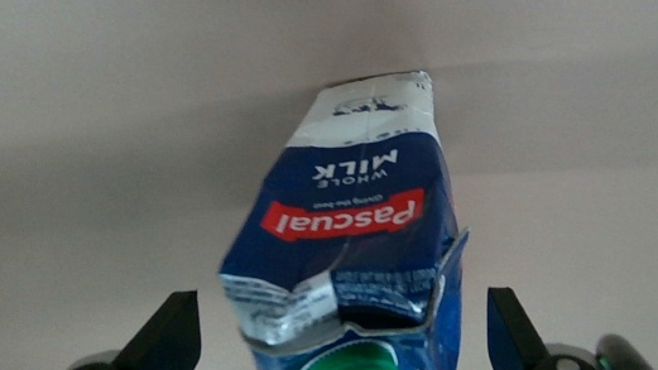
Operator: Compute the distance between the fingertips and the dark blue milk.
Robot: Measured at the fingertips, my distance to the dark blue milk is 2.5 centimeters.
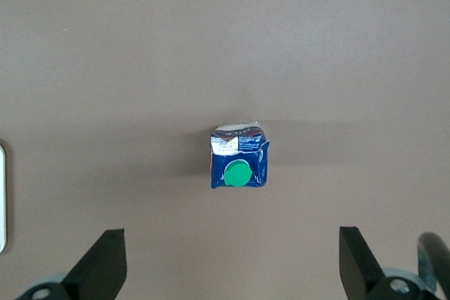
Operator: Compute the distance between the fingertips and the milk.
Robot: Measured at the fingertips, my distance to the milk is 27.5 centimeters.
